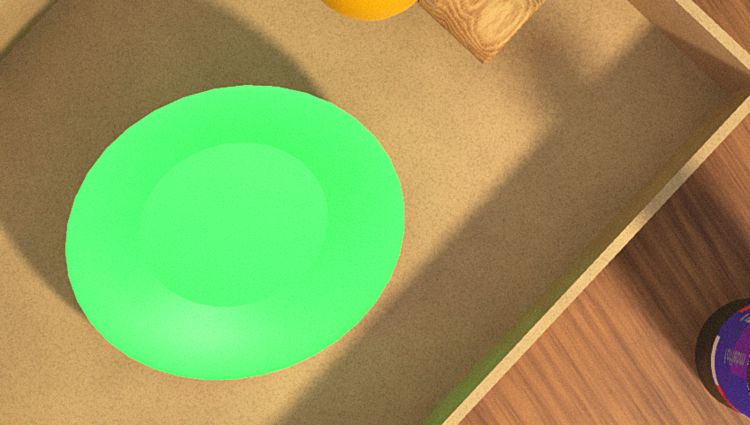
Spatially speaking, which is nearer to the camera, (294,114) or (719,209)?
(294,114)

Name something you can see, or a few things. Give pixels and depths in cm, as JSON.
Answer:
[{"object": "plate", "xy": [234, 232], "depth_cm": 78.2}]

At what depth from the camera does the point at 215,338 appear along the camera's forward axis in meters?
0.804

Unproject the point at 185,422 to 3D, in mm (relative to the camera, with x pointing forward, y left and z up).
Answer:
(816, 99, -109)

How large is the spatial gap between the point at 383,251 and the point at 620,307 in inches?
5.12

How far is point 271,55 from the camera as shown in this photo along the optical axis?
0.819m

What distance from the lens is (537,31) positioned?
0.819 m

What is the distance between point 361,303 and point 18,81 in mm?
214

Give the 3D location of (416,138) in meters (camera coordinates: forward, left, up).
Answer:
(0.818, -0.021, 0.039)

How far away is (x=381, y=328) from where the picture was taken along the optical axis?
0.817 metres

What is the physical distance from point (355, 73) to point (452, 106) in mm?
54

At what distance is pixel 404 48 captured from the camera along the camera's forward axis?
0.819 metres

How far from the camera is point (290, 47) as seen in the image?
32.24 inches

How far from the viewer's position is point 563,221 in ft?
2.683

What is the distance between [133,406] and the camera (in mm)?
817

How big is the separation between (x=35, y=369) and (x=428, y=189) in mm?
225

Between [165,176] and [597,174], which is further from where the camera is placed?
[597,174]

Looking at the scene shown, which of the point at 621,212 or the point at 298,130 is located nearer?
the point at 298,130
